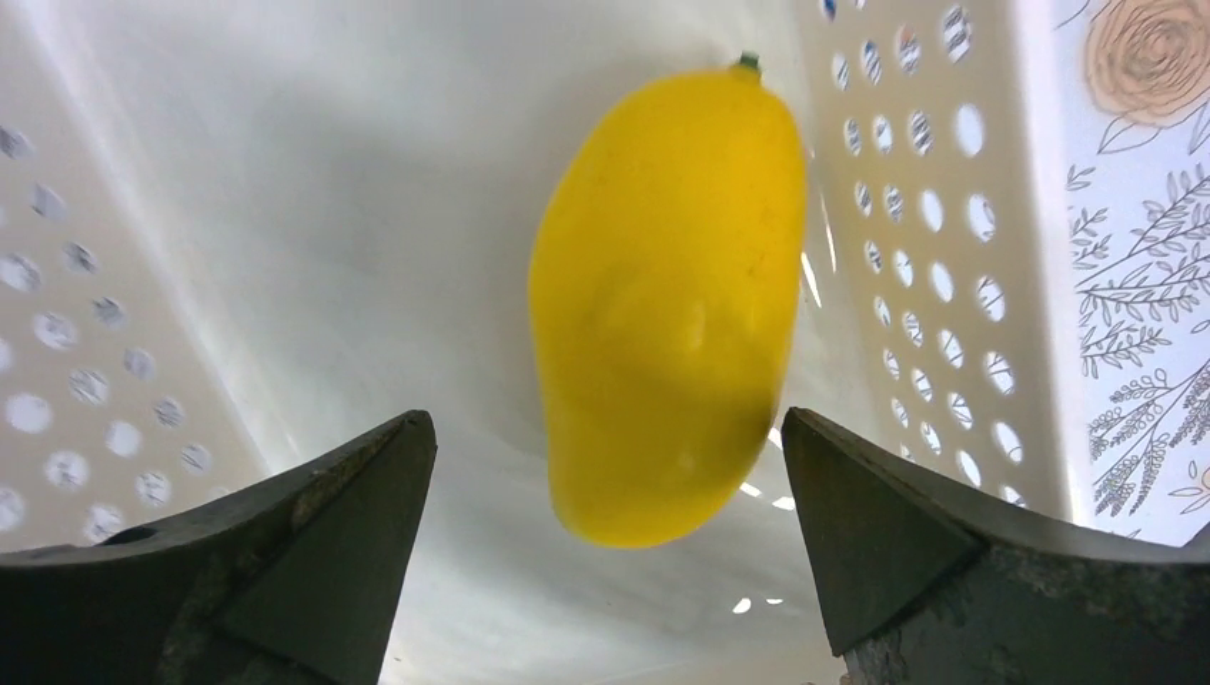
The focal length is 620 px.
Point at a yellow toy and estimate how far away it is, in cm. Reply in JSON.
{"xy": [669, 234], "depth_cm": 12.5}
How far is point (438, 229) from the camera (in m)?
0.17
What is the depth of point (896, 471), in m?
0.10
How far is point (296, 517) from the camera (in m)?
0.09
